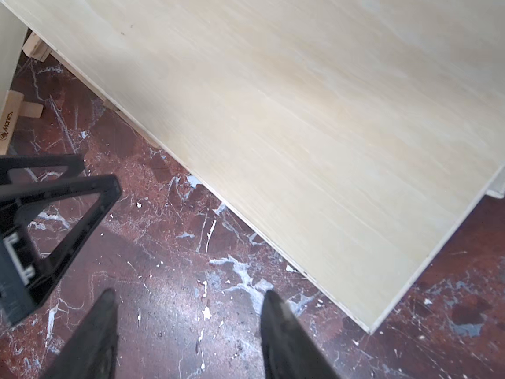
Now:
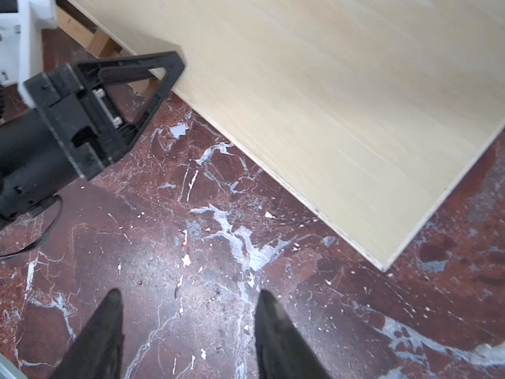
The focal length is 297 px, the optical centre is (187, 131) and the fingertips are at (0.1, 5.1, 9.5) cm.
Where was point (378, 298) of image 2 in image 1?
[410, 362]
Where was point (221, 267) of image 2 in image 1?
[243, 322]
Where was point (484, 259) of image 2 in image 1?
out of view
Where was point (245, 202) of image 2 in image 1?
[265, 254]
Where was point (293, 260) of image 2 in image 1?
[317, 317]
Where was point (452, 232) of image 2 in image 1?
[485, 294]
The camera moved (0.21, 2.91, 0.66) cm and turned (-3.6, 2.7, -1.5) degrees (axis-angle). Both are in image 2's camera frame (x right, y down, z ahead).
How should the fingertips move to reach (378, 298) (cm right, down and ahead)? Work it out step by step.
Same point in image 1: (410, 362)
Lens distortion: small, but non-square pixels can throw off triangulation
Estimated depth ≈ 23.5 cm
Right of the camera ≈ 15.2 cm
Down from the camera ≈ 12.3 cm
From the fingertips = (right, down, depth) - fingertips = (15.2, 12.3, 23.5) - (0.1, 5.1, 9.5) = (15.1, 7.2, 14.0) cm
Between the fingers? no
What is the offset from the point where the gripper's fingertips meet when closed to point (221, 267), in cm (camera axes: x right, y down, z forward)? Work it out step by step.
Same point in image 1: (243, 322)
Lens distortion: small, but non-square pixels can throw off triangulation
Estimated depth ≈ 28.7 cm
Right of the camera ≈ 3.4 cm
Down from the camera ≈ 12.2 cm
From the fingertips = (right, down, depth) - fingertips = (3.4, 12.2, 28.7) - (0.1, 5.1, 9.5) = (3.3, 7.1, 19.2) cm
Between the fingers? no
